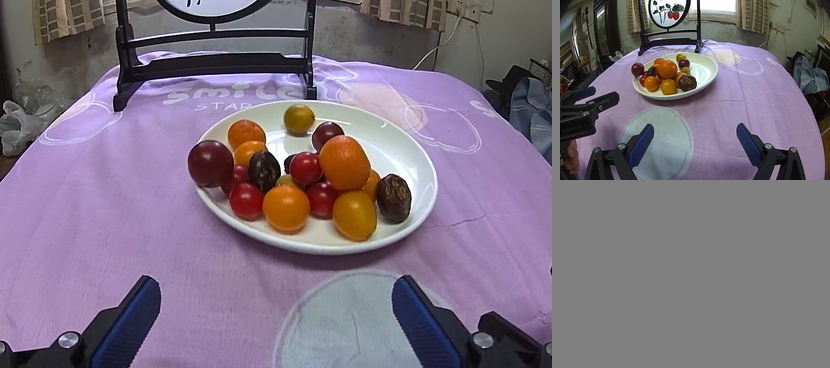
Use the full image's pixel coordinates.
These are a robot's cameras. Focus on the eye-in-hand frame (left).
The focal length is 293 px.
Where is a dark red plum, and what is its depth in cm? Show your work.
Position in the image: (210, 163)
Endpoints: (210, 140), (210, 187)
Span in pixels = 187 - 140 = 47 px
True span: about 3.9 cm
Distance = focal length * true span / span in pixels = 293 * 3.9 / 47 = 24.3 cm
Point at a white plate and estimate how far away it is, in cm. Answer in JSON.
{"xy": [403, 153], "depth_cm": 32.4}
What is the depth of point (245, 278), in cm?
22.1
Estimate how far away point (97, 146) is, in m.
0.342
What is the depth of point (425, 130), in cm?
39.8
